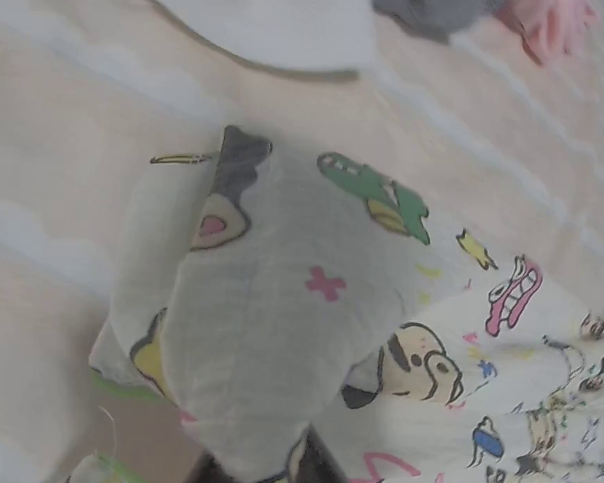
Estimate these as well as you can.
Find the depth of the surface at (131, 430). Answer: Looks like 0.112 metres.
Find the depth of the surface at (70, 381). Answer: Looks like 0.106 metres.
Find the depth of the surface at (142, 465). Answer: Looks like 0.112 metres.
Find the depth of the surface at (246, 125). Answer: Looks like 0.145 metres.
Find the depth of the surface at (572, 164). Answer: Looks like 0.261 metres.
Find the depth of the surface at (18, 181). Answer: Looks like 0.105 metres.
